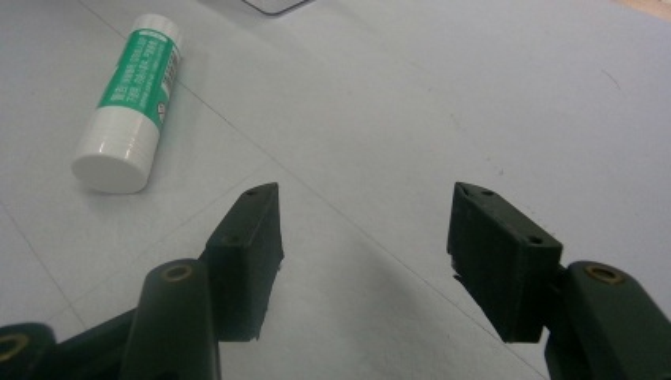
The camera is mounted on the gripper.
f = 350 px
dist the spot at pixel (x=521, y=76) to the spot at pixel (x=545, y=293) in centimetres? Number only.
18.1
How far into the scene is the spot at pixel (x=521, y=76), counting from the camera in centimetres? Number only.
20.9
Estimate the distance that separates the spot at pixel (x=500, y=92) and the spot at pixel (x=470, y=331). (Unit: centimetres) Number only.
13.9
